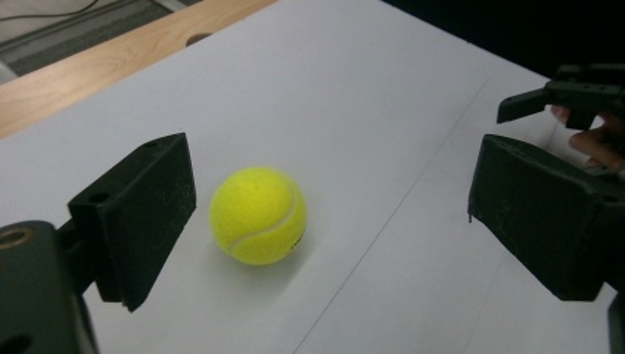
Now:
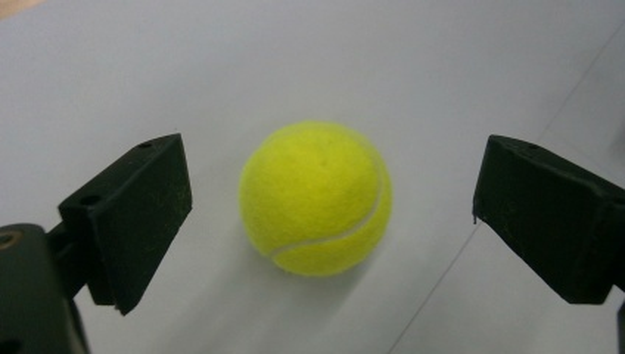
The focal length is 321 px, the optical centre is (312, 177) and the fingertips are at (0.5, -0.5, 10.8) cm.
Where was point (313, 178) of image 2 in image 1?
[251, 196]
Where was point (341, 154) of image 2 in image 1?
[267, 182]
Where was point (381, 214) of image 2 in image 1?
[295, 218]
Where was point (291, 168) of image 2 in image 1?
[238, 192]
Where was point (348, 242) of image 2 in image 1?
[275, 235]
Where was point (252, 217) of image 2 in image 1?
[217, 225]
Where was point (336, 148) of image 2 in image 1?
[264, 179]
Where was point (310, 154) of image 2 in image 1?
[249, 183]
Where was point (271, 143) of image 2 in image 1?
[227, 181]
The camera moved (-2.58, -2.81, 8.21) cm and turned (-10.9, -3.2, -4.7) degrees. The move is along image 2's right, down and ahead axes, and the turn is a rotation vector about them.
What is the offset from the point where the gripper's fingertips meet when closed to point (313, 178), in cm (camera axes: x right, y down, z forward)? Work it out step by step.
In image 1: (251, 196)
Lens distortion: small
With the camera's turn undone = (251, 196) rotated by (10.9, 3.2, 4.7) degrees = (270, 130)
Shift in y = 130 - 178 = -48 px
Pixels from centre = 130 - 177 = -47 px
Depth = (focal length × move down - pixels from centre × move ahead) / shift = (321 × (-2.81) - (-47) × 8.21) / (-48) = (-902.01 - (-385.87)) / (-48) = -516.14 / (-48) = 10.8 cm
Right of the camera = (x - centre x) × depth / focal length = (313 - 312) × 10.8 / 321 = 0.0 cm
Down from the camera = (y - centre y) × depth / focal length = (178 - 177) × 10.8 / 321 = 0.0 cm
From the fingertips = (right, down, depth) - fingertips = (0.0, 0.0, 10.8) - (0.5, -0.5, 10.8) = (-0.5, 0.5, 0.0) cm
Between the fingers? yes
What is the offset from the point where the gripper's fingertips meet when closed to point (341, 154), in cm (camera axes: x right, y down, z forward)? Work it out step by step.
In image 1: (267, 182)
Lens distortion: small
With the camera's turn undone = (267, 182) rotated by (10.9, 3.2, 4.7) degrees = (287, 118)
Shift in x = 287 - 341 = -54 px
Pixels from centre = 287 - 312 = -25 px
Depth = (focal length × move right - pixels from centre × move ahead) / shift = (321 × (-2.58) - (-25) × 8.21) / (-54) = (-828.18 - (-205.25)) / (-54) = -622.93 / (-54) = 11.5 cm
Right of the camera = (x - centre x) × depth / focal length = (341 - 312) × 11.5 / 321 = 1.0 cm
Down from the camera = (y - centre y) × depth / focal length = (154 - 177) × 11.5 / 321 = -0.8 cm
From the fingertips = (right, down, depth) - fingertips = (1.0, -0.8, 11.5) - (0.5, -0.5, 10.8) = (0.5, -0.3, 0.7) cm
Between the fingers? maybe
